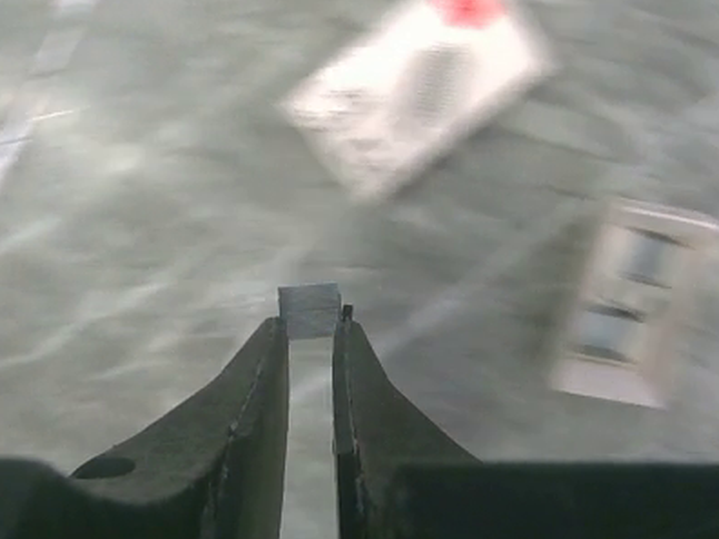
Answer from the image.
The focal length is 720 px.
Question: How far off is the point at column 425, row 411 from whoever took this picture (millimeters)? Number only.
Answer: 208

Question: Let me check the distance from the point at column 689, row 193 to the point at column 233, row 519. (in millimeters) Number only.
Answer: 163

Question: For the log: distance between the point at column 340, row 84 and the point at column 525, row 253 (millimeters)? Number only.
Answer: 71

